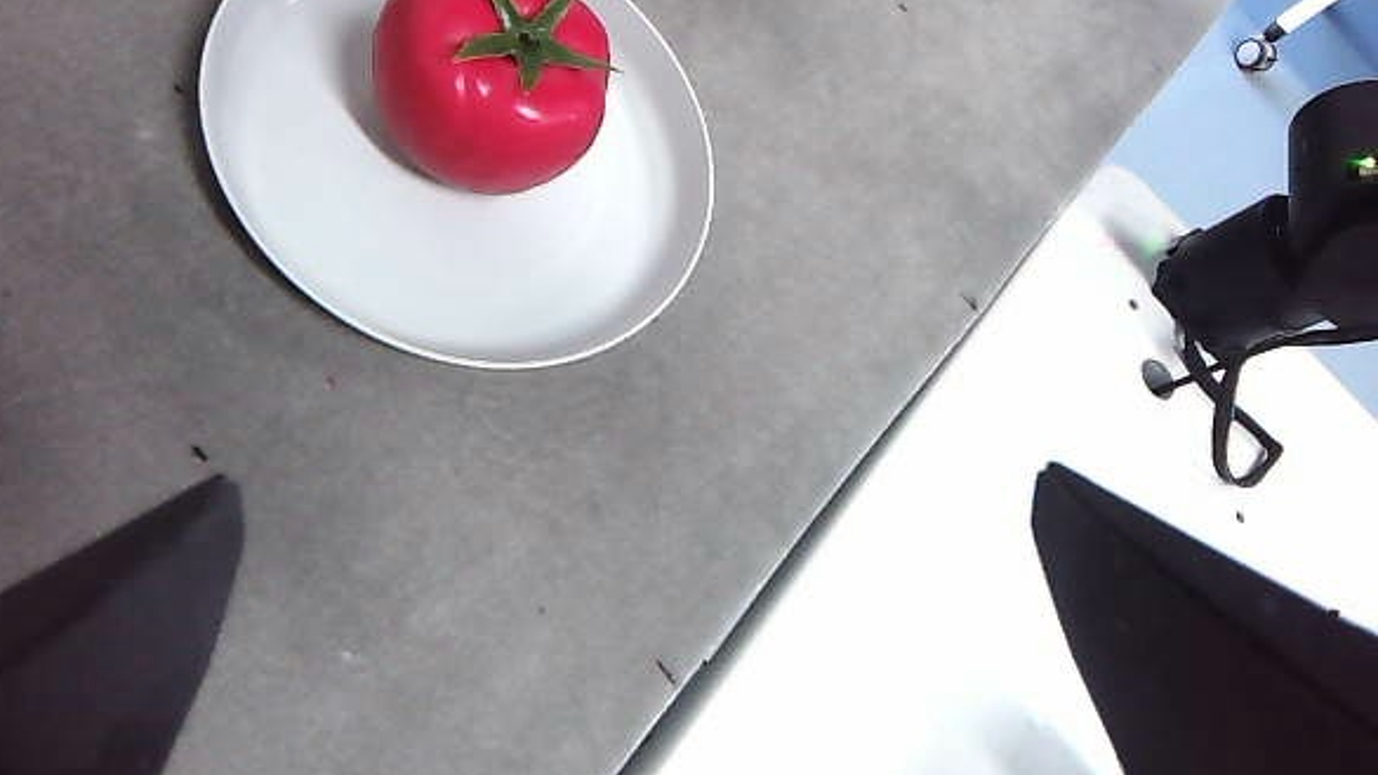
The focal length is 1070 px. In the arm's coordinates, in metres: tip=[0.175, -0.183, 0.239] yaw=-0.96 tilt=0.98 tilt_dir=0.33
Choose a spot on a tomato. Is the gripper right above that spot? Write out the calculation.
Tomato: at (491, 53)
Going straight down, the gripper lands at: (345, 747)
Error right in the image ≈ 0.006 m
Error up in the image ≈ 0.194 m
Image right, in the arm's axes = (cos(yaw), sin(yaw)) = (cos(-0.96), sin(-0.96)) = (0.574, -0.819)
Image up, in the arm's axes = (-sin(yaw), cos(yaw)) = (0.819, 0.574)
Move = error right · image right + error up · image up = 0.006 · (0.574, -0.819) + 0.194 · (0.819, 0.574) = (0.162, 0.106) m
Goal = tip + move = (0.175, -0.183) + (0.162, 0.106) = (0.337, -0.077) m
Distance to move = √(0.162² + 0.106²) = 0.194 m
Lined up (within 0.02 m)? 0.194 ≥ 0.02, so no
